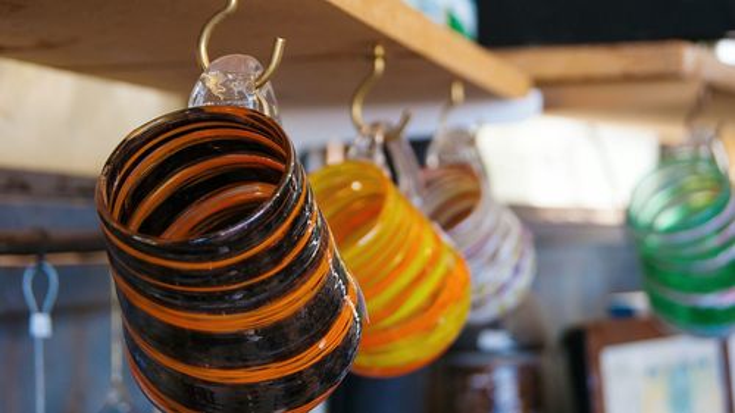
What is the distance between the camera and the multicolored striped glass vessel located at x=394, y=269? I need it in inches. About 29.2 in from the camera.
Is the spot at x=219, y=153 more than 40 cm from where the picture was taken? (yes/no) Yes.
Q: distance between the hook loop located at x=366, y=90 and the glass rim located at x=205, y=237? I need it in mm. They're about 249 mm apart.
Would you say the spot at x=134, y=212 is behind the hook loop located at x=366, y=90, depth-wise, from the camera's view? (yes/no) No.
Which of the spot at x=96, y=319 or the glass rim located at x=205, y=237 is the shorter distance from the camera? Should be the glass rim located at x=205, y=237.
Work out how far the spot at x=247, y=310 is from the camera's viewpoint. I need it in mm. The depth is 584 mm.
